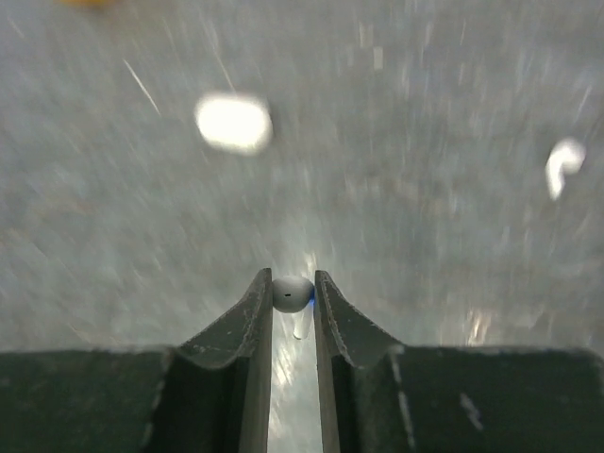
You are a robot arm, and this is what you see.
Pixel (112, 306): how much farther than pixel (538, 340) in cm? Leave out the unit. 10.9
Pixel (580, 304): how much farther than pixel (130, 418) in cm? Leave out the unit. 19.3
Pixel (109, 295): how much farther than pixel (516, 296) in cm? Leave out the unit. 10.5
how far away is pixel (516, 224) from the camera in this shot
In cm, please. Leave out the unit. 24.1
